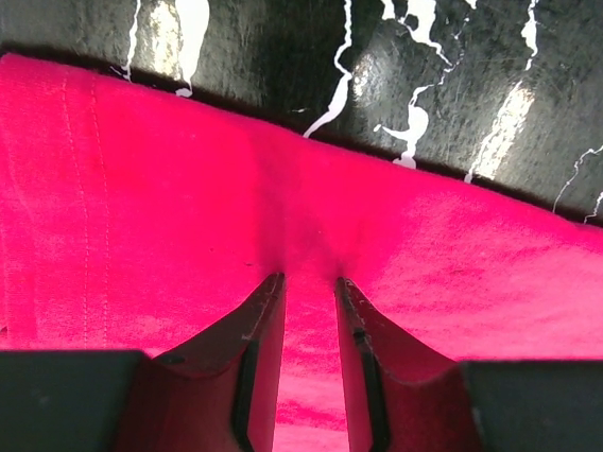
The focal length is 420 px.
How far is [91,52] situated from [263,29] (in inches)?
1.83

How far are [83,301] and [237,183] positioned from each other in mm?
76

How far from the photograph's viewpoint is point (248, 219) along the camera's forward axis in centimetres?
13.7

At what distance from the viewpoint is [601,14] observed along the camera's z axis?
4.36 inches

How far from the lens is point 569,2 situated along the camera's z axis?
0.358 ft

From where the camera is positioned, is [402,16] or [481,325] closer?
[402,16]

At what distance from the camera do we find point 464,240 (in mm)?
144

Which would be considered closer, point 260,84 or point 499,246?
point 260,84

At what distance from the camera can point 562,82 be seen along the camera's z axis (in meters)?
0.120

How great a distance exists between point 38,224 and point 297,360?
0.353ft

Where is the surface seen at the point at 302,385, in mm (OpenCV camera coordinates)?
(0, 71, 182)

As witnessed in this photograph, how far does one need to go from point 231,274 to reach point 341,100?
0.072 metres

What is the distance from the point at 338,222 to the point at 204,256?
4.8cm

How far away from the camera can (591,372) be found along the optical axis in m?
0.032

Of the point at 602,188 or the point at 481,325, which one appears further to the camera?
the point at 481,325

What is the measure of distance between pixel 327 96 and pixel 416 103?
27 mm

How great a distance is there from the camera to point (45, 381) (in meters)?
0.032

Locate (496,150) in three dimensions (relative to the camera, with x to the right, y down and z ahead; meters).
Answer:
(0.063, -0.024, 0.131)

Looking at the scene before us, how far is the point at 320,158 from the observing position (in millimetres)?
126

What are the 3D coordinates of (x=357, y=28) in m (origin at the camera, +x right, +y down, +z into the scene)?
(0.015, -0.053, 0.111)

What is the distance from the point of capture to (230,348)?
0.081m

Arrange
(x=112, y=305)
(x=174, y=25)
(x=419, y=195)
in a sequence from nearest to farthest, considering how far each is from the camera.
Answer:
(x=174, y=25) < (x=419, y=195) < (x=112, y=305)

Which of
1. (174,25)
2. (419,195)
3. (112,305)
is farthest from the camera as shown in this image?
(112,305)
